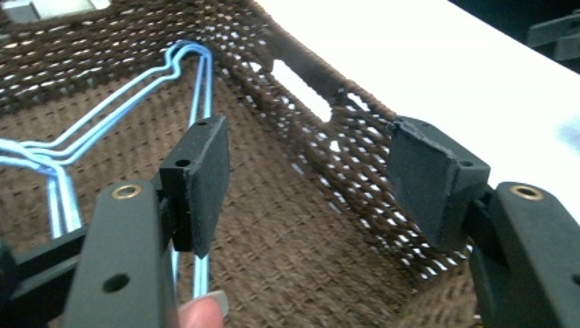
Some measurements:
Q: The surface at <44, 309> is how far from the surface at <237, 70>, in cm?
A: My estimate is 28.5 cm.
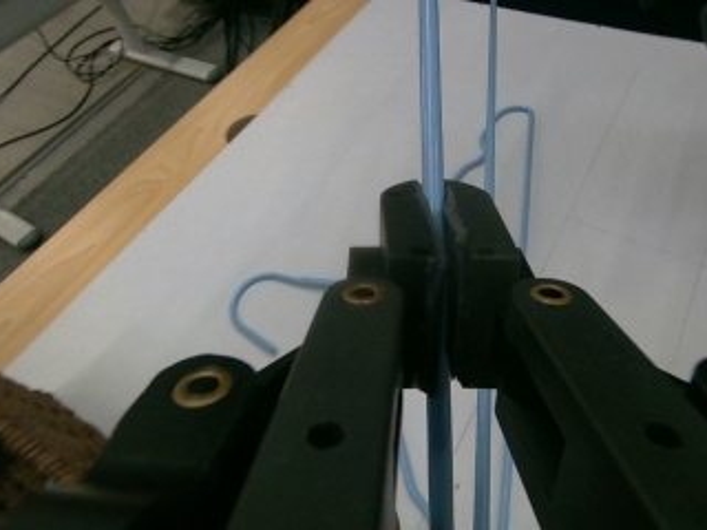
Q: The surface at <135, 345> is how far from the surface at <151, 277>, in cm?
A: My estimate is 5.7 cm.
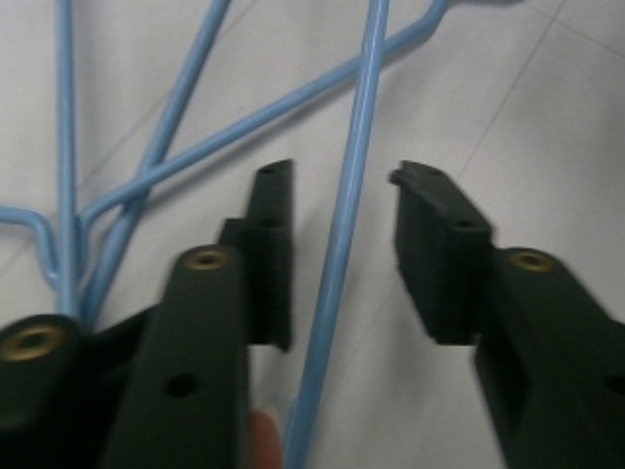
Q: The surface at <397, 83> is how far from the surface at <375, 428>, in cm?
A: My estimate is 10.8 cm.
